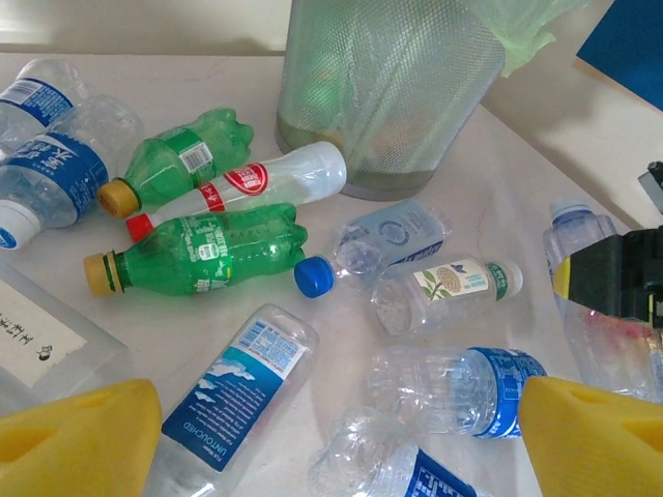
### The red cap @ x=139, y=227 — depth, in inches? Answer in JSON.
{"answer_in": 12.7}

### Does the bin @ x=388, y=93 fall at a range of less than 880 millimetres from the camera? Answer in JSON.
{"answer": true}

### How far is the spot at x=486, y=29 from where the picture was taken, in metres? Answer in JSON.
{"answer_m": 0.320}

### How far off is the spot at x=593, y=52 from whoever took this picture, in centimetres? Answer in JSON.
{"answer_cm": 65.2}

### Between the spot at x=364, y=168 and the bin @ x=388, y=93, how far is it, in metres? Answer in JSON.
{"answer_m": 0.087}

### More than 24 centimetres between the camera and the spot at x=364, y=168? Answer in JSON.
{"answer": true}

